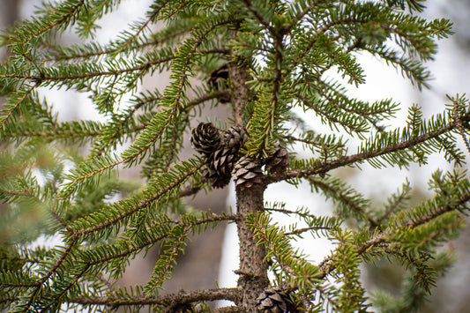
Check whether the distance from the camera to the conifer branch at x=361, y=156 is below 8 in. Reply YES or NO.
Answer:
NO
The cluster of pine cone at x=230, y=157 is how far from the camera?
Answer:
roughly 12.6 in
How far from the camera would you say pixel x=99, y=168 is?
Answer:
roughly 11.8 in
Estimate depth: pixel x=318, y=65.
Answer:
roughly 11.0 in
dist the conifer branch at x=361, y=156 to the cluster of pine cone at x=230, y=157?
Answer:
roughly 4.1 in
What's the z-distance of pixel x=417, y=72 from the camera?
Answer:
roughly 10.8 in
Camera distance of pixel x=169, y=110?
Answer:
roughly 11.9 in
